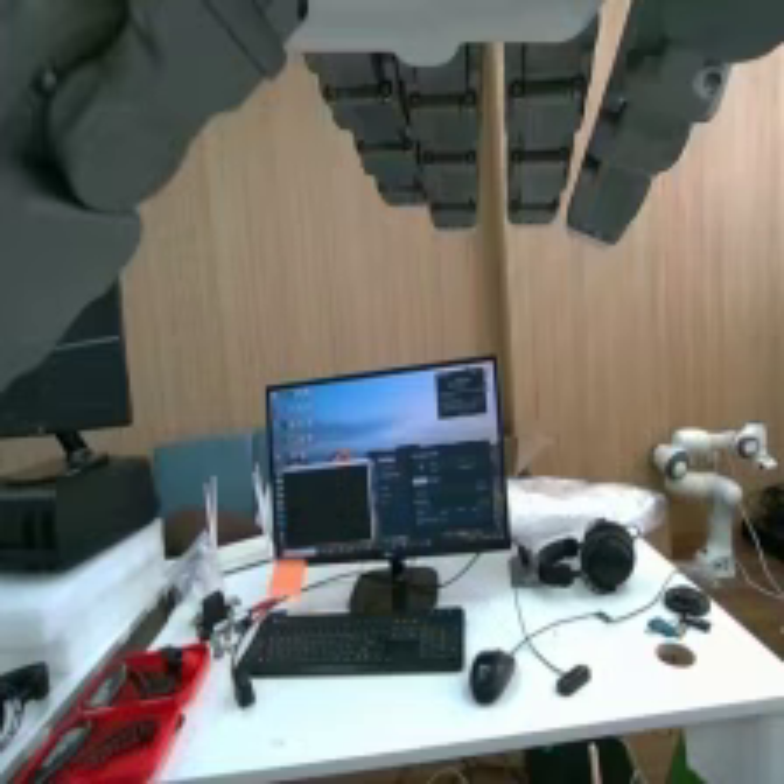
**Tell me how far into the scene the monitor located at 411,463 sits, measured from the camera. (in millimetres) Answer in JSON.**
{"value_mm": 1077}

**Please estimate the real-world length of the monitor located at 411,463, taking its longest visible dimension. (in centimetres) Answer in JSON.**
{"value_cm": 53.1}

